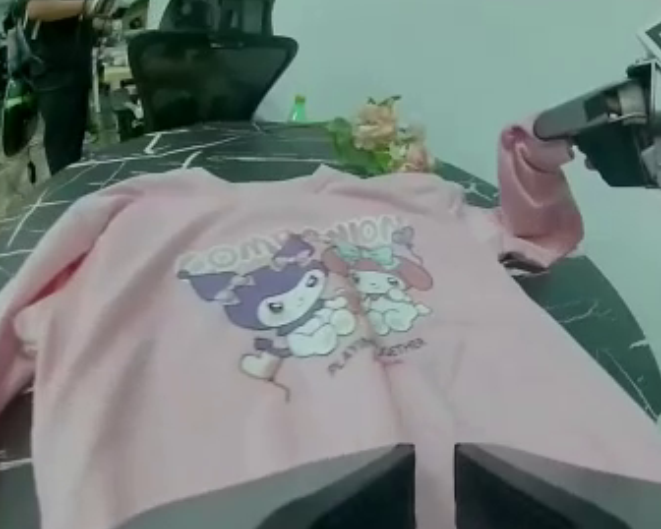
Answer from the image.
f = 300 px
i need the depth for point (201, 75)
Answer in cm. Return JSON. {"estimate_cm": 87.9}
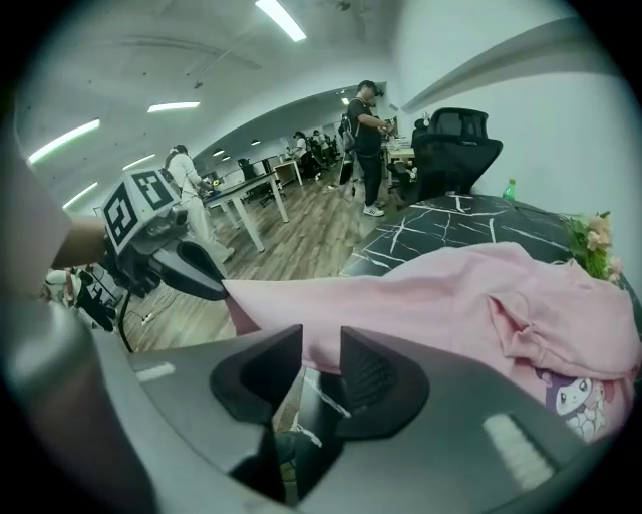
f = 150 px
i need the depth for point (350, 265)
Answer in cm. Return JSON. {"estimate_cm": 22.7}
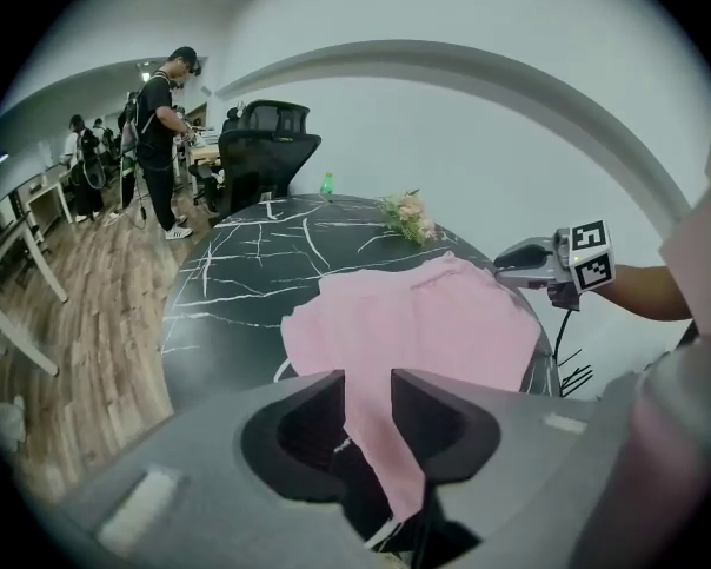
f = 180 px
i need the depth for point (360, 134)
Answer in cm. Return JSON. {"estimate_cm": 89.9}
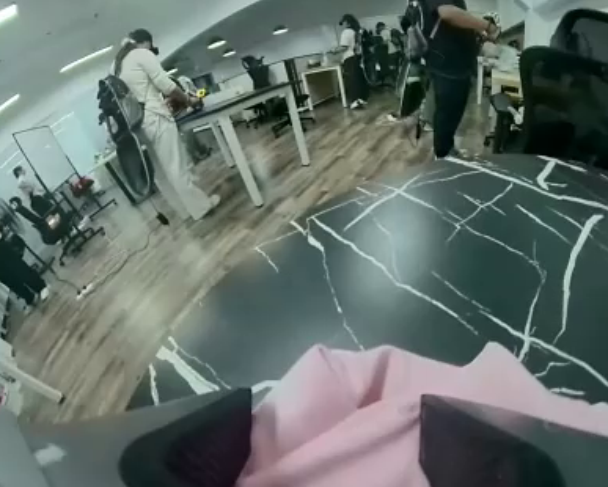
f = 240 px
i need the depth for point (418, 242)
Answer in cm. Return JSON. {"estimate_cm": 18.1}
